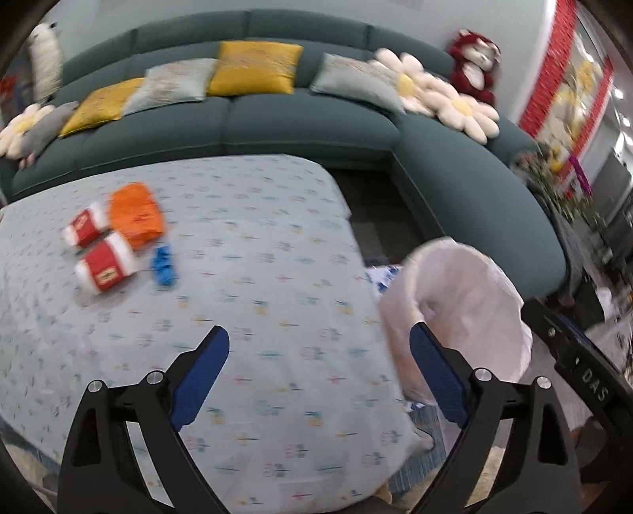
camera range to pixel (249, 419) (inches) = 7.6
camera range gap pixel (472, 273) over the table located at (257, 276) (inches) = 3.1
depth difference (pixel (387, 179) farther than the orange wrapper located at (136, 215)) (inches) = 40.5
more remote of the small blue scrap located at (164, 267) and pixel (301, 138) = pixel (301, 138)
more distant of pixel (340, 116) / pixel (503, 154) = pixel (503, 154)
camera range to pixel (436, 235) (inches) = 27.9
Distance (the orange wrapper located at (136, 215), the table located at (257, 276)) (inches) = 8.8
